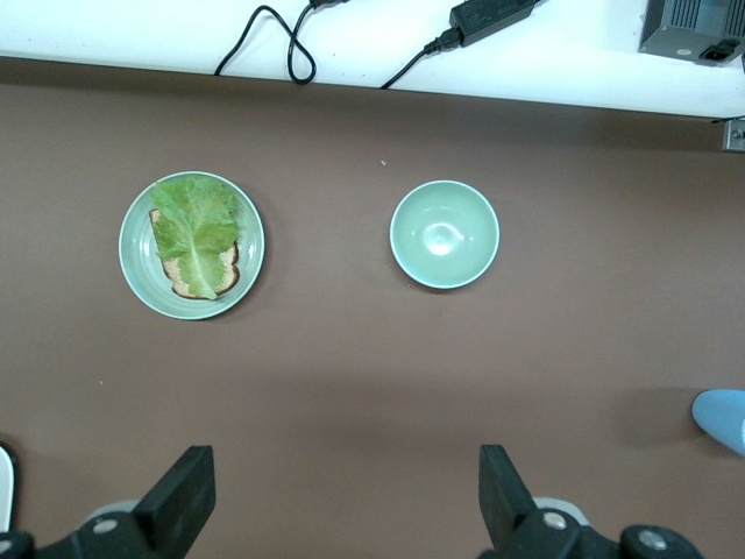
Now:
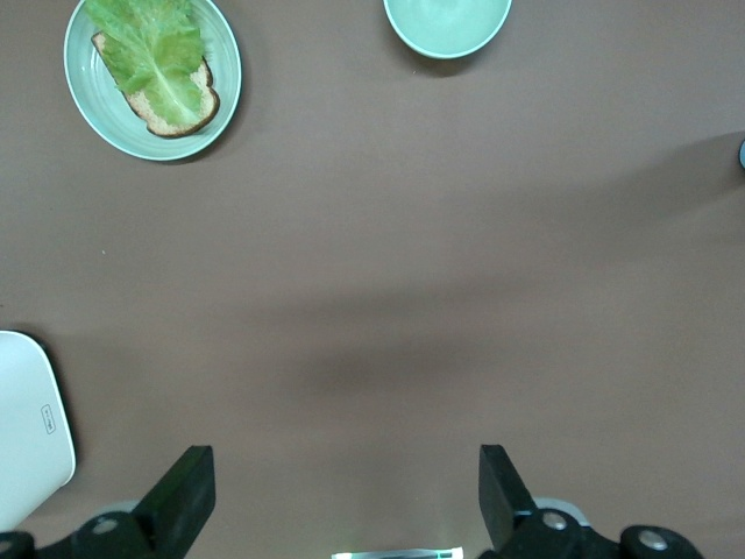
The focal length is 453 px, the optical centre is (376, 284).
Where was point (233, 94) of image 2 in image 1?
[252, 274]
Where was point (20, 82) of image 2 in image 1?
[82, 230]
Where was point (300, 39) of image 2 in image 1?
[319, 241]
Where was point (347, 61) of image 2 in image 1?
[354, 266]
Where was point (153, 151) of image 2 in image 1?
[171, 307]
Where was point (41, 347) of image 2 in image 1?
[11, 460]
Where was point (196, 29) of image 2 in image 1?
[234, 221]
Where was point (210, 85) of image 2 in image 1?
[234, 264]
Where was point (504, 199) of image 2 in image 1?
[472, 409]
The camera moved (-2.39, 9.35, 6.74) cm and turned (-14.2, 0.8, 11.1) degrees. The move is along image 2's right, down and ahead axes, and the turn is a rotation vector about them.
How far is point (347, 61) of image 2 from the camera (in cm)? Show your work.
Same point in image 1: (354, 266)
Lens distortion: small
Corrected for the turn = (354, 266) rotated by (14.2, -0.8, -11.1) degrees = (332, 156)
Shift in y = 156 - 61 = 95 px
Pixels from centre = 156 - 284 = -128 px
Depth = (focal length * move down - pixels from centre * move ahead) / shift = (453 * 9.35 - (-128) * 6.74) / 95 = (4235.55 - (-862.72)) / 95 = 5098.27 / 95 = 53.7 cm
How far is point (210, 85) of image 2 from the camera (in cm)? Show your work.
Same point in image 1: (234, 264)
Lens distortion: small
Corrected for the turn = (234, 264) rotated by (14.2, -0.8, -11.1) degrees = (210, 178)
Shift in y = 178 - 85 = 93 px
Pixels from centre = 178 - 284 = -106 px
Depth = (focal length * move down - pixels from centre * move ahead) / shift = (453 * 9.35 - (-106) * 6.74) / 93 = (4235.55 - (-714.44)) / 93 = 4949.99 / 93 = 53.2 cm
